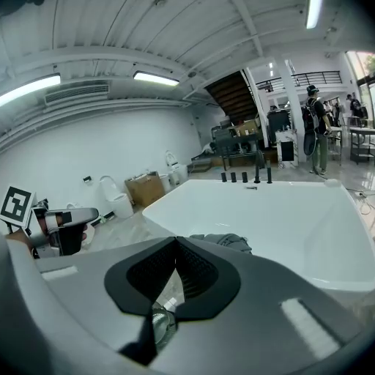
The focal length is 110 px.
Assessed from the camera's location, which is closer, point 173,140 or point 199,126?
point 173,140

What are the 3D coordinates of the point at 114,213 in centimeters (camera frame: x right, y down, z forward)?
(-161.2, 59.7, 215.2)

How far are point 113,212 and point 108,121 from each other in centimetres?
222.1

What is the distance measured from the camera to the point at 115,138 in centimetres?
222.7

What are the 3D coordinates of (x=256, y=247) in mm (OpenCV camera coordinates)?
(564, 488, 773)

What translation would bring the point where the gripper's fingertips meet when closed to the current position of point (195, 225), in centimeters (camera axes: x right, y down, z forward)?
(10.6, 37.5, 111.4)

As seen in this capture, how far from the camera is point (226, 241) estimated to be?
1.339ft

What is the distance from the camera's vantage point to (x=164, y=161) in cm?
333.2

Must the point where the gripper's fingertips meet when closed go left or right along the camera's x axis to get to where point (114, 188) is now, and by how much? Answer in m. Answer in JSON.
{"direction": "left", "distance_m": 1.595}

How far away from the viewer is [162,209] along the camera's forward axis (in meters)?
1.015

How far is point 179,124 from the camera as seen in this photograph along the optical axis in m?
3.721

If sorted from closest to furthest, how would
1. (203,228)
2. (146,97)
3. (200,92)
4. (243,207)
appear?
(243,207), (203,228), (146,97), (200,92)

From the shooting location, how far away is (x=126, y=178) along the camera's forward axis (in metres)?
2.512

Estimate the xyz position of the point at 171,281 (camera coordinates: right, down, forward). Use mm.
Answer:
(-120, 806, 795)

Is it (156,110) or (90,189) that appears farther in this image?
(156,110)

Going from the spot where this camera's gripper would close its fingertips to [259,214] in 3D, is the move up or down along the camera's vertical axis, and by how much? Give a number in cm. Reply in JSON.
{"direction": "down", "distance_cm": 17.0}

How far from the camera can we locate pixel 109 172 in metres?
2.202

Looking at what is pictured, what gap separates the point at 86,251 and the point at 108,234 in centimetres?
47.2

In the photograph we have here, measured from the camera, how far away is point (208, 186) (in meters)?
1.124

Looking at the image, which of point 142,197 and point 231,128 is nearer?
point 142,197

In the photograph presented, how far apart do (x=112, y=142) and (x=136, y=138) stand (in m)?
0.662

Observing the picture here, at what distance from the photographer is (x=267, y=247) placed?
715mm

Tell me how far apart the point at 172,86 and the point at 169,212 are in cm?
348.5

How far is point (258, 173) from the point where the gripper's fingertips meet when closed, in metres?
0.920

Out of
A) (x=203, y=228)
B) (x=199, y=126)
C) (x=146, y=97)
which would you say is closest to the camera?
(x=203, y=228)

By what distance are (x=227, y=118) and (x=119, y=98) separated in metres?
3.176

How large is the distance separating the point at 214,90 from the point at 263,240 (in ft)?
13.675
